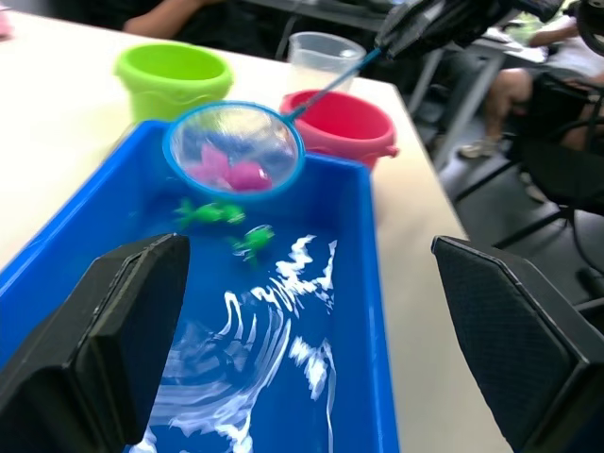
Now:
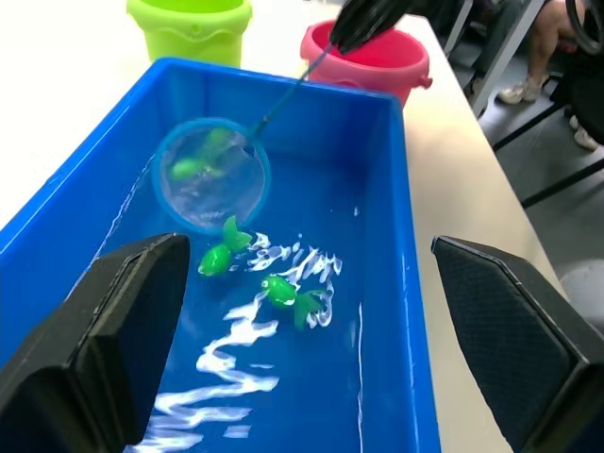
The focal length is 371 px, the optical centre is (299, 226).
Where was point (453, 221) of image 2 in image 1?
[418, 278]
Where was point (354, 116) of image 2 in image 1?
[326, 181]
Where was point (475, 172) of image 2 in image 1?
[437, 230]
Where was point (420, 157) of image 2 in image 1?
[387, 215]
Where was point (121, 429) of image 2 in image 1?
on the gripper
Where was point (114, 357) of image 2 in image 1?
on the gripper
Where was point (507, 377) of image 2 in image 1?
on the gripper
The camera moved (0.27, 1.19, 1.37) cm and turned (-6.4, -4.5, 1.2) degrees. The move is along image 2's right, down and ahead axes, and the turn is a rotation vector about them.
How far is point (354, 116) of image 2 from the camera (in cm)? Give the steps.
Match in image 1: (326, 181)
Lens distortion: small
Without the rotation = (326, 181) rotated by (6.4, 4.5, -1.2) degrees = (355, 137)
Shift in y = 137 − 116 = 21 px
Pixels from centre = 137 − 226 = -89 px
Depth = (focal length × move down − pixels from centre × move ahead) / shift = (371 × 1.19 − (-89) × 1.37) / 21 = (441.49 − (-121.93)) / 21 = 563.42 / 21 = 26.8 cm
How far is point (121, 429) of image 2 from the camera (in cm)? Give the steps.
Match in image 1: it moves with the camera, so can't triangulate
Depth by eye ≈ 6.3 cm
